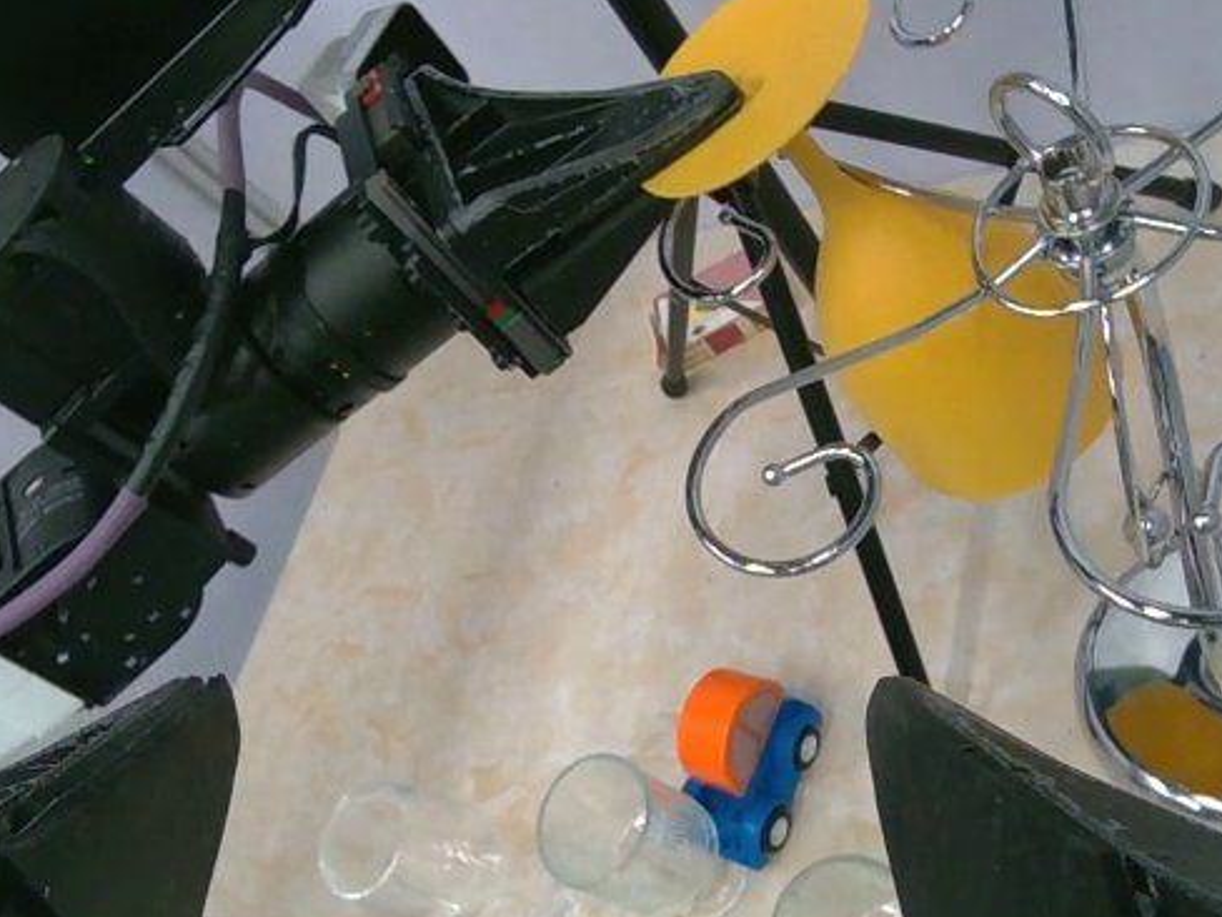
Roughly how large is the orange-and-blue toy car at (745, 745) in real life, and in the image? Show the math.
True size ≈ 8.3 cm
Opposite edges: (717, 824), (770, 680)
Size in the image = √((770 − 717)² + (824 − 680)²) = 153 px
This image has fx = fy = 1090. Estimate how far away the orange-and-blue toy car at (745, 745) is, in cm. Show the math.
Distance from the camera = focal length × true size / size in the image = 1090 × 8.3 / 153 = 59.1 cm
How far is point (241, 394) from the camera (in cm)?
34.1
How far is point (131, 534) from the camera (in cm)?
33.6
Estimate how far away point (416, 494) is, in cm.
92.5
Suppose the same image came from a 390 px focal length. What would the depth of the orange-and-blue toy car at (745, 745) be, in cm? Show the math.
Distance from the camera = focal length × true size / size in the image = 390 × 8.3 / 153 = 21.2 cm
